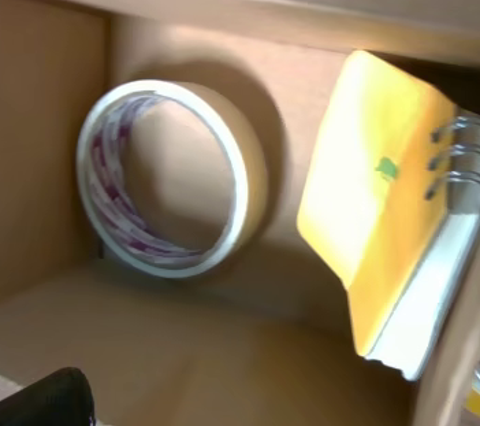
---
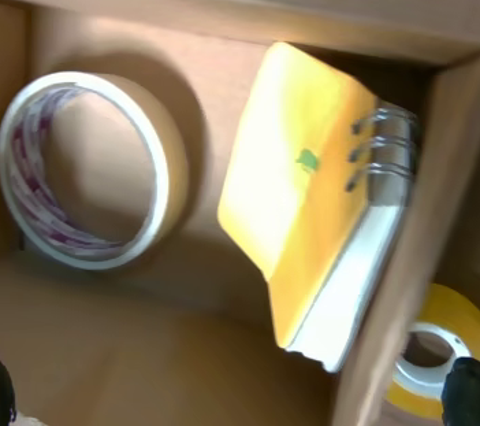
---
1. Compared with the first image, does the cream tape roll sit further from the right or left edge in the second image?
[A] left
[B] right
B
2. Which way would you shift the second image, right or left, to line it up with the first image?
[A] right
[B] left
A
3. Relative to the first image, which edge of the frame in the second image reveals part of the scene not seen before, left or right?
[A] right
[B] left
A
